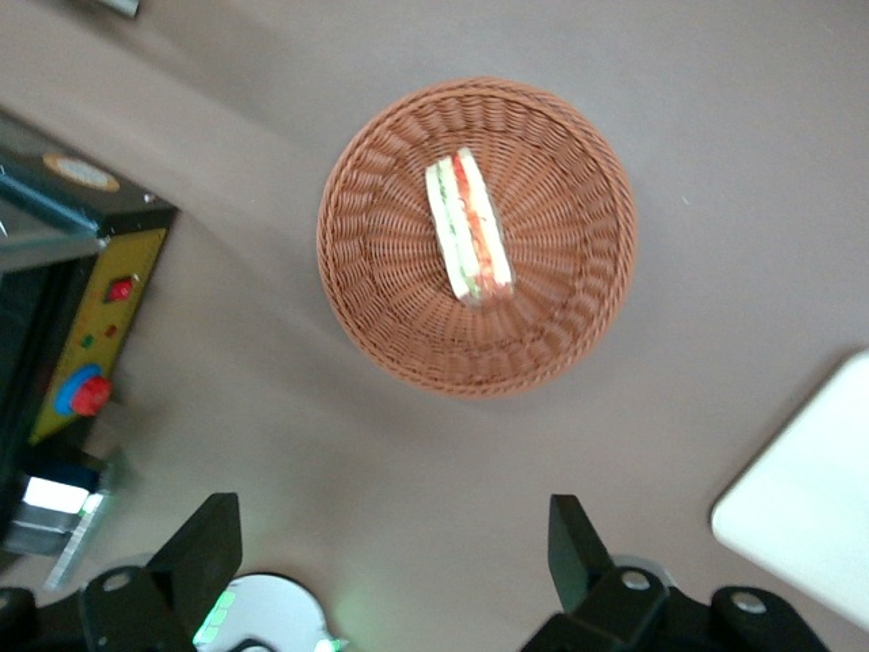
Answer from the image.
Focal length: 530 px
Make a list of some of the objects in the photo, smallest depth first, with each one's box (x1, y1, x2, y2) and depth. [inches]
- black and yellow machine: [0, 110, 177, 554], 16.4 in
- wrapped sandwich: [425, 148, 513, 307], 16.6 in
- brown wicker basket: [318, 77, 635, 398], 20.1 in
- white rectangular board: [711, 352, 869, 630], 23.6 in

